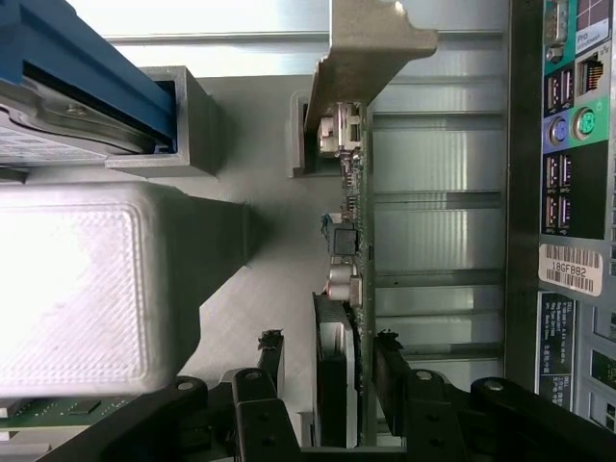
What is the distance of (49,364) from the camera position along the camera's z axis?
0.158 ft

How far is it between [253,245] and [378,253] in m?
0.064

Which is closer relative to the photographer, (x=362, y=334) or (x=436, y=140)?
(x=362, y=334)

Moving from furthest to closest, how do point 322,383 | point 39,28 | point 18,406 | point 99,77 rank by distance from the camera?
point 18,406 > point 322,383 > point 99,77 > point 39,28

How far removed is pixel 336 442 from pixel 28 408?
0.156m

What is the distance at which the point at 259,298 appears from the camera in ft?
0.627

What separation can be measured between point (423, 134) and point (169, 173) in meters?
0.124

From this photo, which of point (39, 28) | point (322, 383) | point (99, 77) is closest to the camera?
point (39, 28)

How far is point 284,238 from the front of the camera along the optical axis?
0.189m

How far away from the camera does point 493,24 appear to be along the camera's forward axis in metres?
0.184

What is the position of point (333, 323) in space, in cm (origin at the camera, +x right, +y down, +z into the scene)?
(0.8, 2.8, 12.1)

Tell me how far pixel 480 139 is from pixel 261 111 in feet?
0.363

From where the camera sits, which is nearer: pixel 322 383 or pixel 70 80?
pixel 70 80

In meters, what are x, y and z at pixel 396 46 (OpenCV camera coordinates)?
(0.016, -0.033, 0.066)

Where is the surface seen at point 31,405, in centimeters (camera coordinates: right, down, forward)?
(-13.4, 8.2, 18.2)

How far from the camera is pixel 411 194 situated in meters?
0.193

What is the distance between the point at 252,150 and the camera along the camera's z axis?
0.609 ft

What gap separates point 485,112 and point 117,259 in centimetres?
19.2

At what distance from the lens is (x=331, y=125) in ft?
0.405

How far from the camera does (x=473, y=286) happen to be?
0.196 m

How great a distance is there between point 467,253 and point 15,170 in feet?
0.730

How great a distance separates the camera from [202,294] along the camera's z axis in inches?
2.91

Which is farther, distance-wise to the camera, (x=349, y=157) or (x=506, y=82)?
(x=506, y=82)
